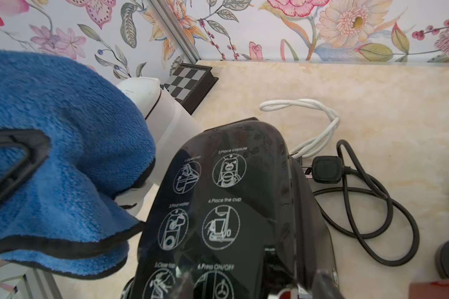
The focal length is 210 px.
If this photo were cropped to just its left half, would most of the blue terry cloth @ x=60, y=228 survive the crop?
Yes
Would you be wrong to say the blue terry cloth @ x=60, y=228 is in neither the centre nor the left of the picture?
Yes
